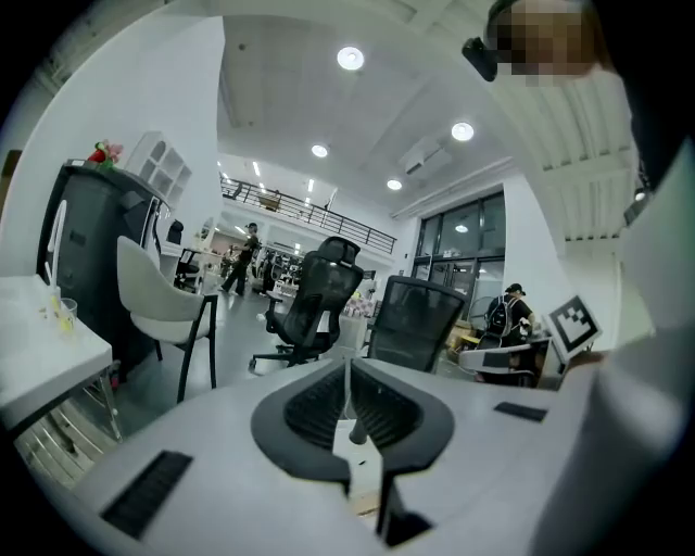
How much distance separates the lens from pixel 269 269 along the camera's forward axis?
14.072ft

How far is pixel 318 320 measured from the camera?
3.660 feet

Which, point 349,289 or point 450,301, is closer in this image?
point 450,301

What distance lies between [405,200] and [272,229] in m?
5.473

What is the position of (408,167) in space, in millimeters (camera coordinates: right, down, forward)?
(1858, -3304, 4199)

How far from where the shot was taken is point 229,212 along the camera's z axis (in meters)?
4.827

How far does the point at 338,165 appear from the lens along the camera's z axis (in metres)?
5.490

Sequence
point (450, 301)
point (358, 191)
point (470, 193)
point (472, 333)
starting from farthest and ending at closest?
point (358, 191), point (470, 193), point (472, 333), point (450, 301)

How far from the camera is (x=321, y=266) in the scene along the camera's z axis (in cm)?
106.9

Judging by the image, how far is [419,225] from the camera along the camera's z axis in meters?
5.967

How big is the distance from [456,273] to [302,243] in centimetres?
535.5

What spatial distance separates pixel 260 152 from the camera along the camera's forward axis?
475.5 centimetres

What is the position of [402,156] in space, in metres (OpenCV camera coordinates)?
(1.845, -4.028, 4.571)

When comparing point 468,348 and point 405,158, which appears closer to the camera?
point 468,348

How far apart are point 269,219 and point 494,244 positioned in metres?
6.847

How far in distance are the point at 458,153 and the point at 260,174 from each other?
6.919 m

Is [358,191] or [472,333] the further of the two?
[358,191]

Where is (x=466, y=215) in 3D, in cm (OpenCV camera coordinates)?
(372.4, -194.6, 426.6)

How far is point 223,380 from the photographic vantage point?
2.837ft

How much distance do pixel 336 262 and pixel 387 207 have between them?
6.680 metres

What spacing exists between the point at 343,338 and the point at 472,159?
5651 millimetres

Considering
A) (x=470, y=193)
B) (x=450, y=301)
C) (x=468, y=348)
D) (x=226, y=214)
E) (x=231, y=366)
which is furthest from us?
(x=226, y=214)

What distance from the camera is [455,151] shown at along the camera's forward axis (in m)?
3.387
